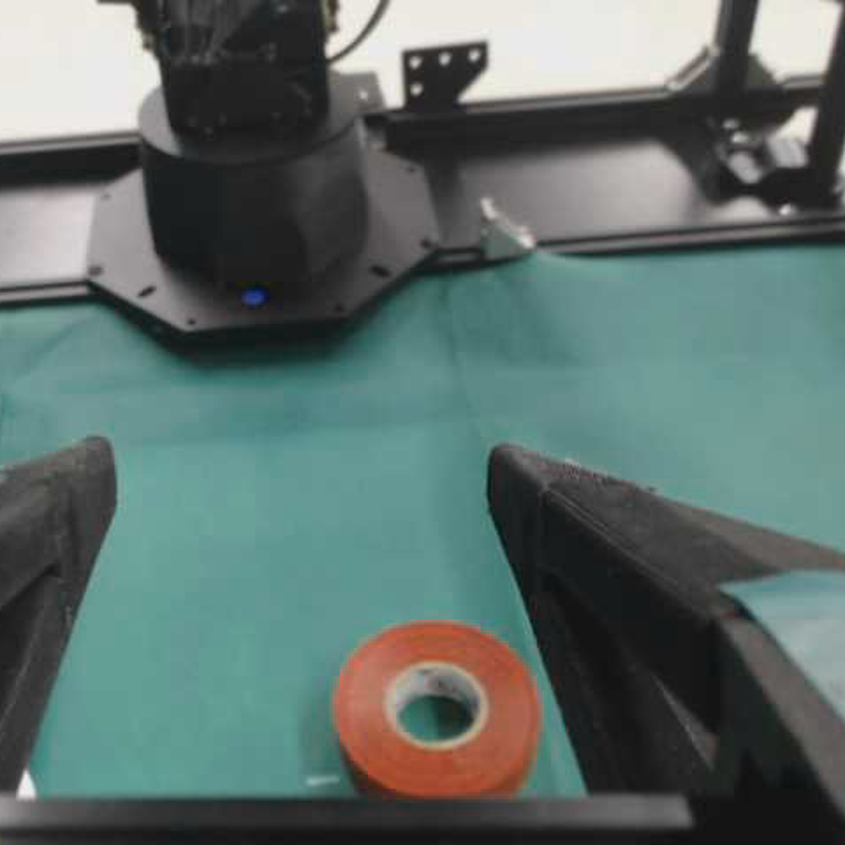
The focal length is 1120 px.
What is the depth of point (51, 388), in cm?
58.9
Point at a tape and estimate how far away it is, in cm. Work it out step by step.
Pixel: (414, 661)
Opposite edges: (335, 712), (539, 706)
Apparent size = sqrt((539 - 335)**2 + (712 - 706)**2) = 204 px
Physical size ~ 7.3 cm
Distance from the camera = focal length * physical size / apparent size = 1120 * 7.3 / 204 = 40.1 cm
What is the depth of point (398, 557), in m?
0.482
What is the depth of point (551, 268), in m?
0.624
